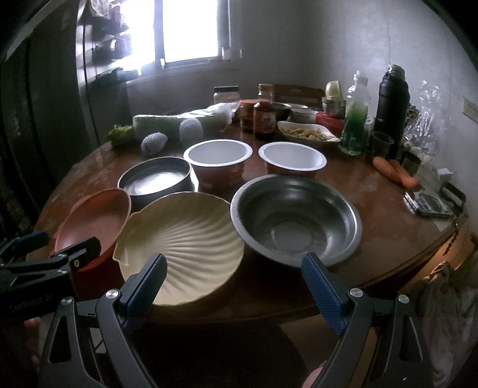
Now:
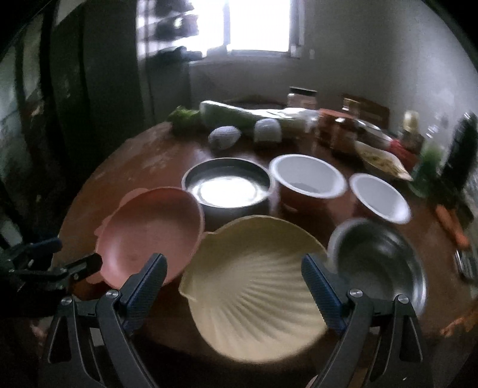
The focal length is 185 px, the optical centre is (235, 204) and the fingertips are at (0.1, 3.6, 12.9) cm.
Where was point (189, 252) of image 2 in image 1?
[121, 231]
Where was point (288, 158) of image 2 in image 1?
[200, 145]
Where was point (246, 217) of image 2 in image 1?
[164, 196]
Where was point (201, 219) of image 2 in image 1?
[130, 205]
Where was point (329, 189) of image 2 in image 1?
[236, 160]
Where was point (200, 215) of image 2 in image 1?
[129, 203]
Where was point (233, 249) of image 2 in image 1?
[156, 223]
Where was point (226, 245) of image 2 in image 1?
[150, 220]
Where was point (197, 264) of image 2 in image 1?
[127, 238]
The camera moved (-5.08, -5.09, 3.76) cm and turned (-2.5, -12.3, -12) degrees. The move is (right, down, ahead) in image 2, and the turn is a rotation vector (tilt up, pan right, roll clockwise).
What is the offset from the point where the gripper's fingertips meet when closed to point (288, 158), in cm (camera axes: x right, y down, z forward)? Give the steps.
In image 1: (200, 145)
Lens distortion: too large to triangulate
Depth by eye ≈ 27.3 cm
Right of the camera ≈ 8.1 cm
Down from the camera ≈ -7.1 cm
From the fingertips = (right, down, depth) − fingertips = (8.1, -7.1, 27.3) − (0.1, 3.6, 12.9) = (8.0, -10.7, 14.4) cm
Between the fingers? no
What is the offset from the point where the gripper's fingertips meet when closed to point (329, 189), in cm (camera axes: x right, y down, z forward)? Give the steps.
In image 1: (236, 160)
Lens distortion: too large to triangulate
Depth by eye ≈ 25.7 cm
Right of the camera ≈ 14.3 cm
Down from the camera ≈ -2.2 cm
From the fingertips = (right, down, depth) − fingertips = (14.3, -2.2, 25.7) − (0.1, 3.6, 12.9) = (14.2, -5.8, 12.8) cm
Between the fingers? no
